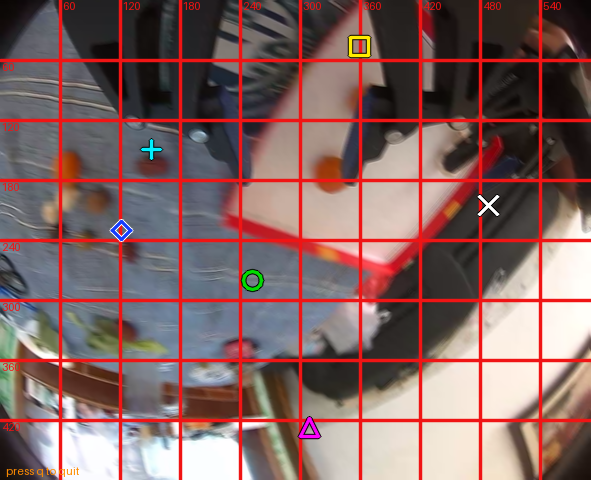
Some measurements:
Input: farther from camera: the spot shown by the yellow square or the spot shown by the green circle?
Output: The spot shown by the green circle
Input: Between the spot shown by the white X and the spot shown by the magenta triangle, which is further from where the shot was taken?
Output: The spot shown by the magenta triangle
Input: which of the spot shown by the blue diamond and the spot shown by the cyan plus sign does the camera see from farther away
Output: The spot shown by the blue diamond
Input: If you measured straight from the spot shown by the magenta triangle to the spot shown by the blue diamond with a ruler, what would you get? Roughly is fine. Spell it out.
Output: One hundred sixty-nine centimetres
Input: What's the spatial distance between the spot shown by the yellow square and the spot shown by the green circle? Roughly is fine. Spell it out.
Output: Twenty-nine centimetres
